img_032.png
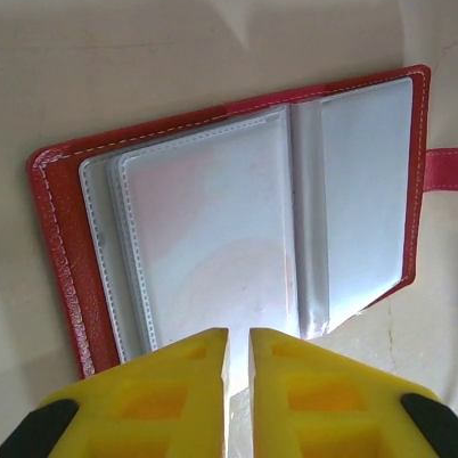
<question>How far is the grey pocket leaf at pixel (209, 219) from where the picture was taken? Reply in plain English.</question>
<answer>Roughly 12.9 centimeters.</answer>
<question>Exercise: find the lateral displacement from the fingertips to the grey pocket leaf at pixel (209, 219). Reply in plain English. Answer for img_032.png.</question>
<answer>Approximately 0.8 centimeters to the left.</answer>
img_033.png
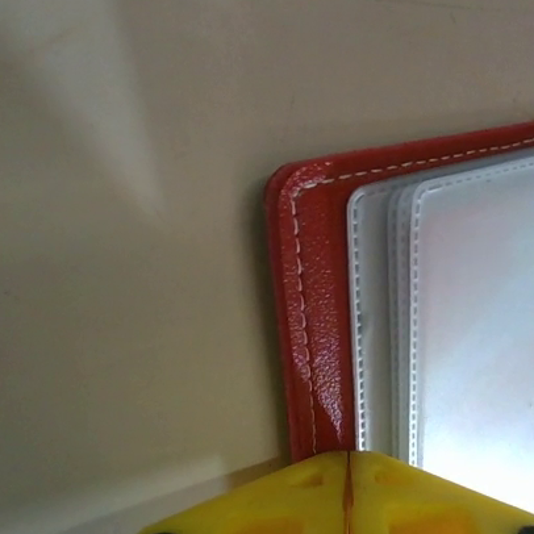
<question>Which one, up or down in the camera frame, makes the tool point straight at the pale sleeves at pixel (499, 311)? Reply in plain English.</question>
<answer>Up, in its own frame.</answer>
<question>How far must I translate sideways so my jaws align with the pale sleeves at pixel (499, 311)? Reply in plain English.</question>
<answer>It comes to 2.8 centimeters to the right.</answer>
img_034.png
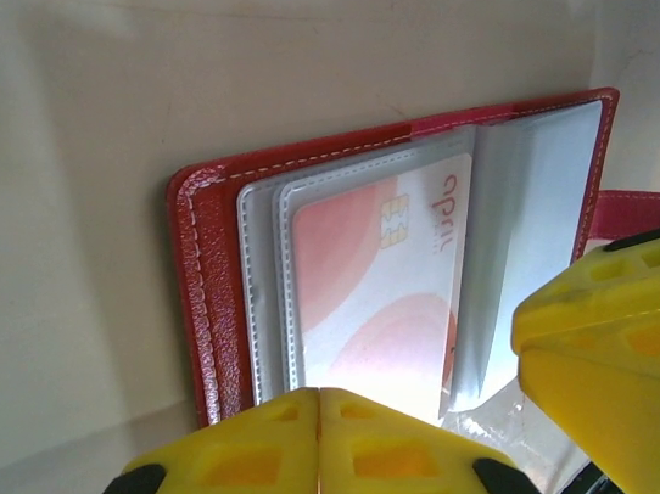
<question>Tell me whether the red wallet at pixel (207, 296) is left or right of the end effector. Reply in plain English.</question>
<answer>The red wallet at pixel (207, 296)? left.</answer>
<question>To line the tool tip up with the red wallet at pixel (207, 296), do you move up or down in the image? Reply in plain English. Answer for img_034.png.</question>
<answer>Move up in the image.</answer>
